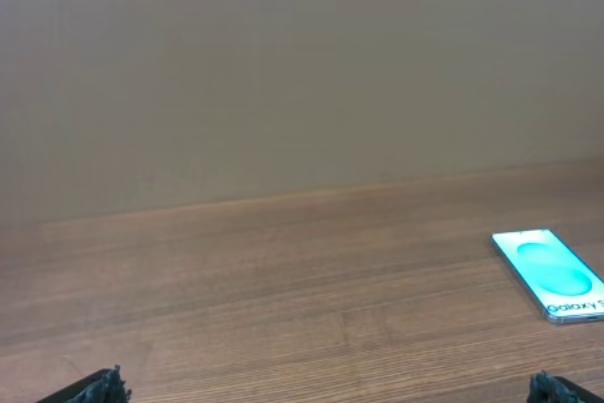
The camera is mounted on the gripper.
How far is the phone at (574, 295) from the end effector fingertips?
I estimate 355mm.

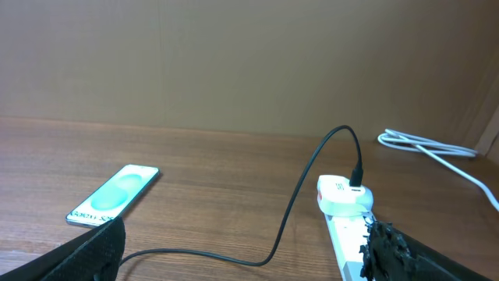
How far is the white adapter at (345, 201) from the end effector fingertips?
I estimate 272mm.

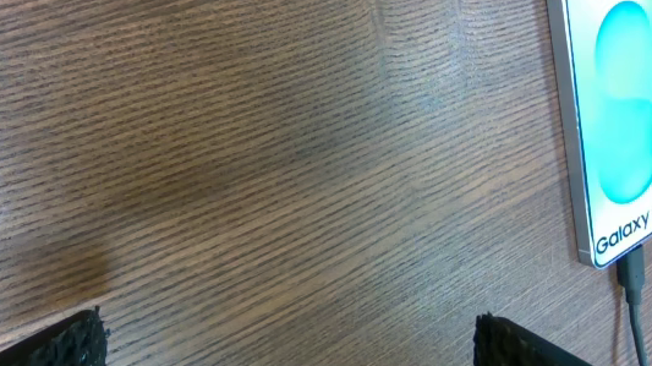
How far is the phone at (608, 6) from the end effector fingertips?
I estimate 190mm.

